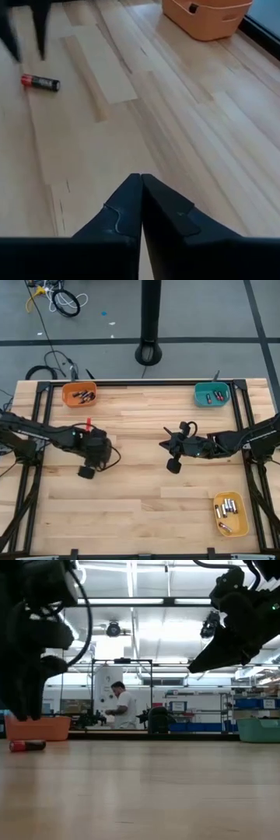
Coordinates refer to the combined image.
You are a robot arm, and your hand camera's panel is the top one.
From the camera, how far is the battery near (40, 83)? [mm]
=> Its depth is about 312 millimeters.
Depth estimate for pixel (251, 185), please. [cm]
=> The camera is 26.5 centimeters from pixel (251, 185).
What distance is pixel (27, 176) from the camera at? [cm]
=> The depth is 23.7 centimeters.
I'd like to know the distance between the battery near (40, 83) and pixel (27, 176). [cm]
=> About 13.3 centimeters.
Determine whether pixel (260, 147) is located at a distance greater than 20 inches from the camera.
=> no
